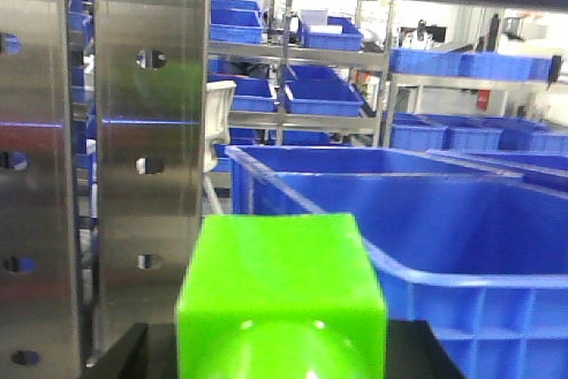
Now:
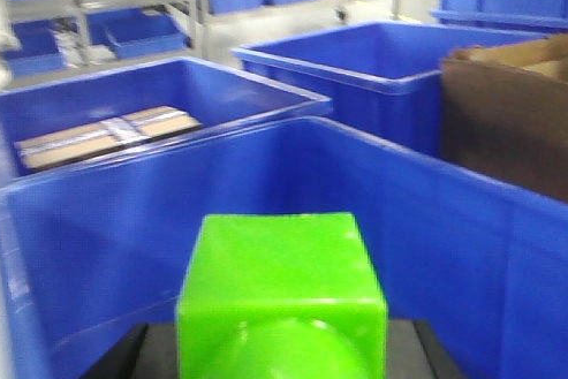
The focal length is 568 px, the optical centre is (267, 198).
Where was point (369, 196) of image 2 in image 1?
[553, 244]
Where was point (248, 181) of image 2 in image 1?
[442, 221]
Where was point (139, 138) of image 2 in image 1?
hidden
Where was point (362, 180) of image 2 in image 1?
[549, 230]
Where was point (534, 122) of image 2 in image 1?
out of view
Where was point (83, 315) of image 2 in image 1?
hidden
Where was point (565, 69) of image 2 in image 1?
out of view
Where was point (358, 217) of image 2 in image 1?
[540, 264]
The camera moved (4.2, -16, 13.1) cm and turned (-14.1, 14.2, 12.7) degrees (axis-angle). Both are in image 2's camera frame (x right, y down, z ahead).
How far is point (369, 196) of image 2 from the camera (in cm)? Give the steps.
In image 1: (553, 244)
Lens distortion: small
Corrected for the turn = (553, 244) rotated by (14.1, -14.2, -12.7) degrees = (386, 60)
Shift in y = 60 - 196 = -136 px
Pixels from centre = 60 - 198 = -138 px
Depth = (focal length * move down - pixels from centre * move ahead) / shift = (568 * (-16) - (-138) * 13.1) / (-136) = (-9088 - (-1807.8)) / (-136) = -7280.2 / (-136) = 53.5 cm
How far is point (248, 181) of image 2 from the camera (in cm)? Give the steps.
In image 1: (442, 221)
Lens distortion: small
Corrected for the turn = (442, 221) rotated by (14.1, -14.2, -12.7) degrees = (284, 59)
Shift in y = 59 - 181 = -122 px
Pixels from centre = 59 - 198 = -139 px
Depth = (focal length * move down - pixels from centre * move ahead) / shift = (568 * (-16) - (-139) * 13.1) / (-122) = (-9088 - (-1820.9)) / (-122) = -7267.1 / (-122) = 59.6 cm
